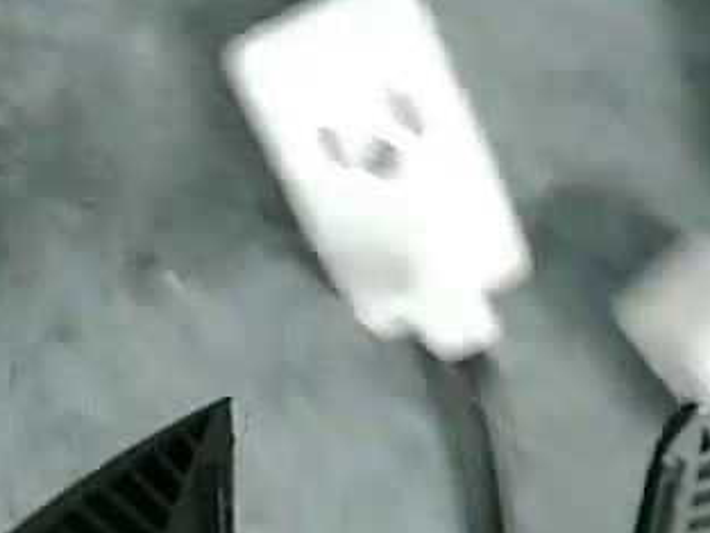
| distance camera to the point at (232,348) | 17.3cm |
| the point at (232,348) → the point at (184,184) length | 2.9cm |
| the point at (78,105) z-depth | 17.1cm |
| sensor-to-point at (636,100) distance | 17.5cm |
